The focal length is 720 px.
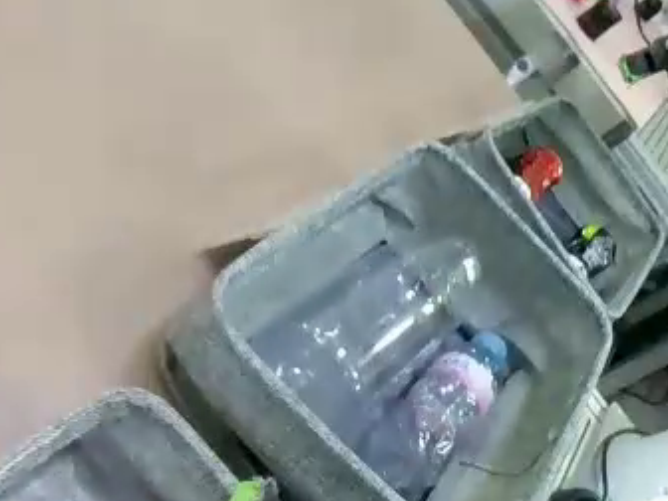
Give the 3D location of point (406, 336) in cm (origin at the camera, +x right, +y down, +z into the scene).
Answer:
(5.6, 6.8, 55.9)

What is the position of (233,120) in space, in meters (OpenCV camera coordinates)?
(-0.082, -0.104, 0.573)

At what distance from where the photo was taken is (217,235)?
502 millimetres

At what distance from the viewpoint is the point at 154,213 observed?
1.563 feet

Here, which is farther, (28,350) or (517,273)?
(517,273)

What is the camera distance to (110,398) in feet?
1.004

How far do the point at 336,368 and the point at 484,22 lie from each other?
3086 mm

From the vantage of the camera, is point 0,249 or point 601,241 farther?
point 601,241

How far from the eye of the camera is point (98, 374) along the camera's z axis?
39.2cm

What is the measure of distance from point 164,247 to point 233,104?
165 mm

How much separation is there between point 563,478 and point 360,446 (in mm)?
452

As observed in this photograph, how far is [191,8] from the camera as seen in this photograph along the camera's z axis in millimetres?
610

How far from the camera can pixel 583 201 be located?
0.861m

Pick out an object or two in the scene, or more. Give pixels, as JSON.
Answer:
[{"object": "red can", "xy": [539, 173]}]

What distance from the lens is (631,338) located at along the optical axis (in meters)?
2.073

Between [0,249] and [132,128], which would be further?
[132,128]

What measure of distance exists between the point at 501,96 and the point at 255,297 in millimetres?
578

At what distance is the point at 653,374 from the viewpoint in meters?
2.038
